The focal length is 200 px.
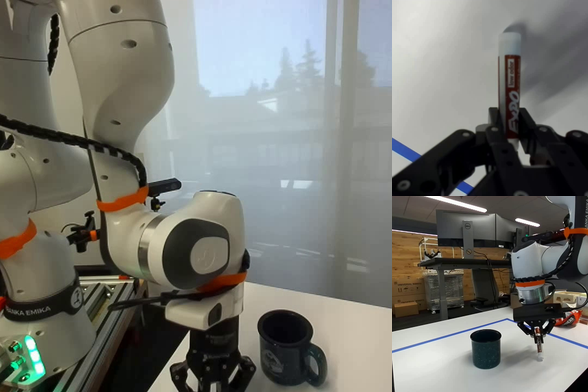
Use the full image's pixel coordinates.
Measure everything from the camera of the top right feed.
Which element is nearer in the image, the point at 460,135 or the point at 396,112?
the point at 460,135

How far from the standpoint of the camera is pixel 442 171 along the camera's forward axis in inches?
3.69

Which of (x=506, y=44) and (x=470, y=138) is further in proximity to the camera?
(x=506, y=44)

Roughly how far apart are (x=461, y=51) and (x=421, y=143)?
0.467 feet

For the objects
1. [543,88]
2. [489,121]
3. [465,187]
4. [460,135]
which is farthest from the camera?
[465,187]

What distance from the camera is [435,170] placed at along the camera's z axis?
0.09 metres

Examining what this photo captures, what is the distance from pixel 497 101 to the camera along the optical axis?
211mm

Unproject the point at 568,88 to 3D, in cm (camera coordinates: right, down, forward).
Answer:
(7.3, -0.9, 19.6)

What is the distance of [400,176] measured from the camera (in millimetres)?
83

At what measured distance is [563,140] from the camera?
0.13m

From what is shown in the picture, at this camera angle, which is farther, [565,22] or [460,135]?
[565,22]

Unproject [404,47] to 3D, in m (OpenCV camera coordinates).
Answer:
(-0.081, -0.048, 0.182)

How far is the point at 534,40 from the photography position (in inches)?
6.80

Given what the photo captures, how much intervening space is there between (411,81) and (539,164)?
150mm

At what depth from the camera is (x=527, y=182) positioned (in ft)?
0.25

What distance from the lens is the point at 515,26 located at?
0.17m

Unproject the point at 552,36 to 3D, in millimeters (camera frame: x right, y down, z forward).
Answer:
(51, -51, 170)

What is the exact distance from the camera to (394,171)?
302 mm

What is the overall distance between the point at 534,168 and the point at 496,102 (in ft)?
0.39

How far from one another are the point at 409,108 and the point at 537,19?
0.533 feet

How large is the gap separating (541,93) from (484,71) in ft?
0.20

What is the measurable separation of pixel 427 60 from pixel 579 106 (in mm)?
156

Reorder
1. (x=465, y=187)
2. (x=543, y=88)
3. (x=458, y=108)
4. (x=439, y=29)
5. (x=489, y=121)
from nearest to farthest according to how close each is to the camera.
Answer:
(x=489, y=121) → (x=439, y=29) → (x=543, y=88) → (x=458, y=108) → (x=465, y=187)
